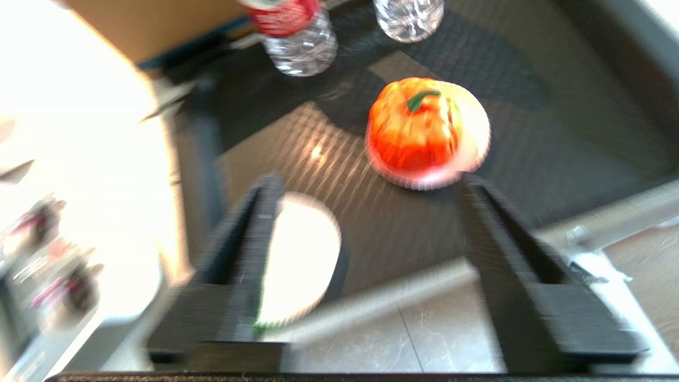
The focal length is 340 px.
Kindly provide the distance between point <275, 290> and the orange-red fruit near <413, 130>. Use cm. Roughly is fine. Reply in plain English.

Around 17 cm, point to point.

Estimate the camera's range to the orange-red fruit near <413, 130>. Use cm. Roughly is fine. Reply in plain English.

Maybe 25 cm.

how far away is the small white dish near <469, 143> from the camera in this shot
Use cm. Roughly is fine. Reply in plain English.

The camera is 26 cm from the small white dish near <469, 143>.

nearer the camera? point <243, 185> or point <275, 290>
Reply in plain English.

Point <275, 290> is nearer the lens.

